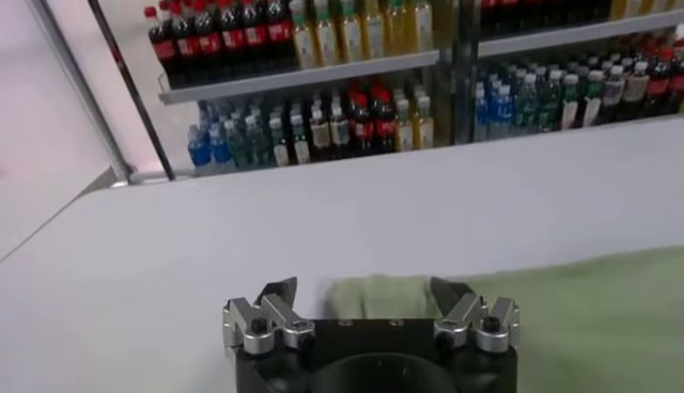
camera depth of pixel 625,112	46.5in.
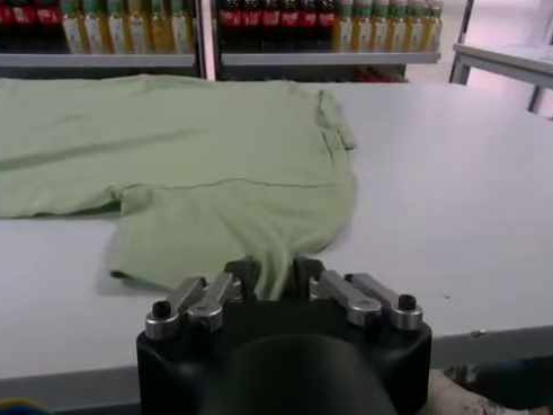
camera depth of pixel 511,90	90.0in.
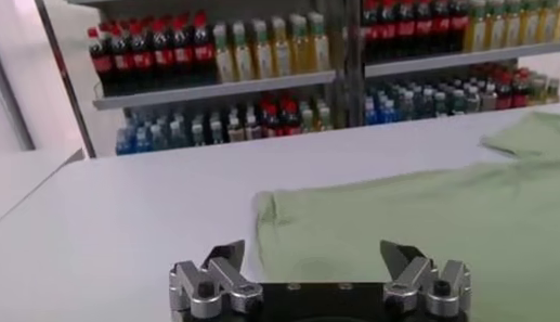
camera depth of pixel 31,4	73.0in.
